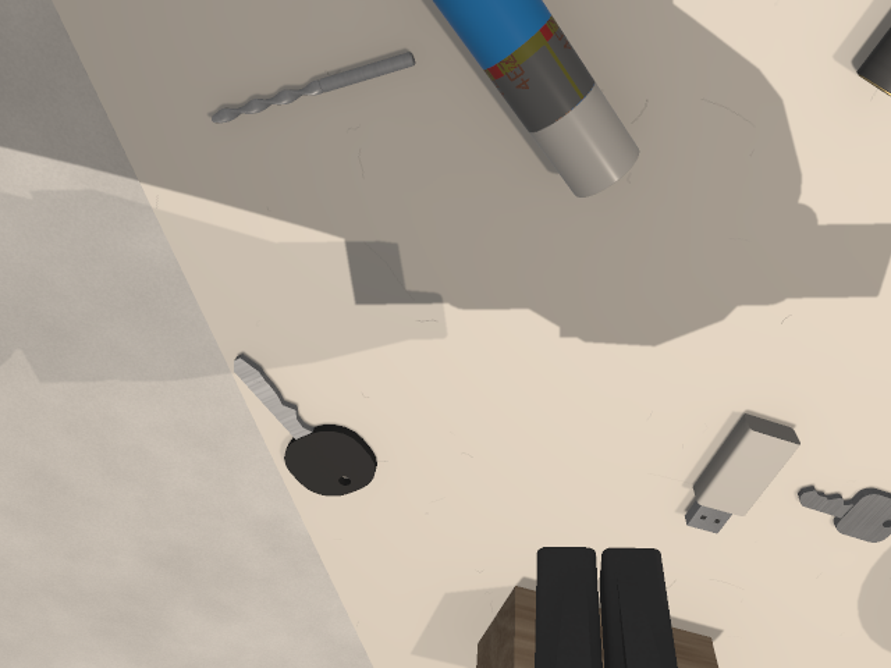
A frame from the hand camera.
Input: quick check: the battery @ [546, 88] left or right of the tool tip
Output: Left.
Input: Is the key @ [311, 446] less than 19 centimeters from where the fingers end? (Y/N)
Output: Y.
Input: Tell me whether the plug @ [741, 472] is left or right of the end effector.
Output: Right.
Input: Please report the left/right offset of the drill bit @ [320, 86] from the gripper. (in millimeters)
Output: 63 millimeters left.
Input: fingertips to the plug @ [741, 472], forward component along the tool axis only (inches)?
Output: 2.7 inches.
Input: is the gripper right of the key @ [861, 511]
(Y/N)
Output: N.
